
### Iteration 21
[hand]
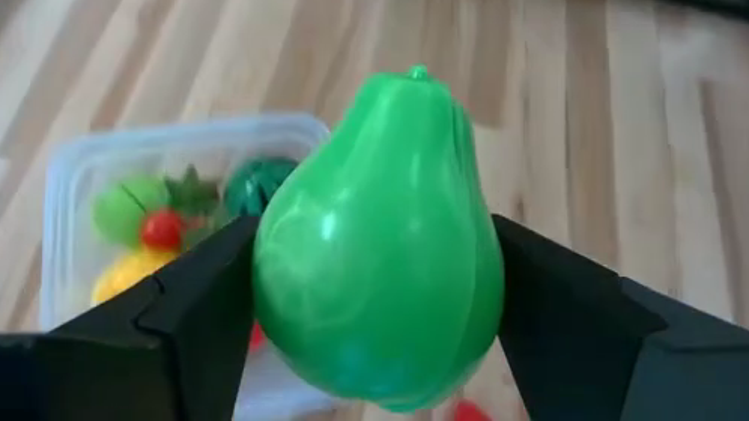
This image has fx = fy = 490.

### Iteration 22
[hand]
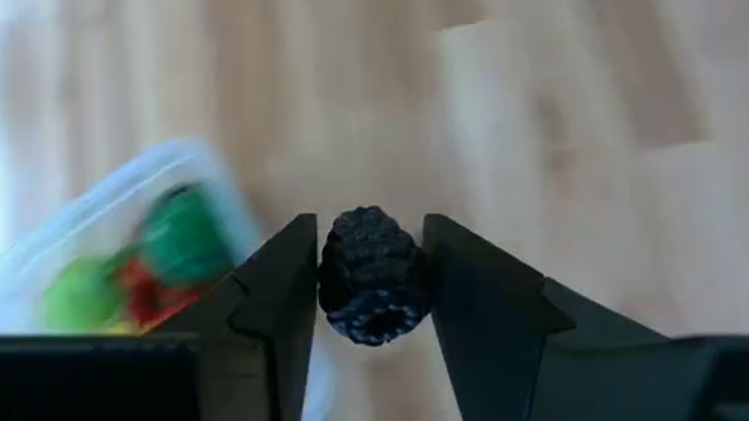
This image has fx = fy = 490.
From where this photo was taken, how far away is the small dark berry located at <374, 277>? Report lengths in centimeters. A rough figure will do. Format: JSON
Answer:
{"estimate_cm": 9}
